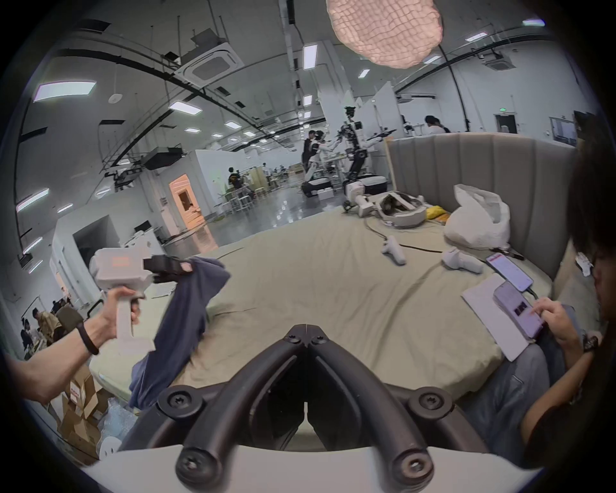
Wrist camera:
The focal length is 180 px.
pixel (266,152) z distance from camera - 712.2 cm
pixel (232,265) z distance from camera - 87.5 cm
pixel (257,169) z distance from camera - 687.4 cm
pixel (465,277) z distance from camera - 36.4 cm
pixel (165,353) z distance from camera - 33.1 cm
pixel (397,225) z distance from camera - 69.7 cm
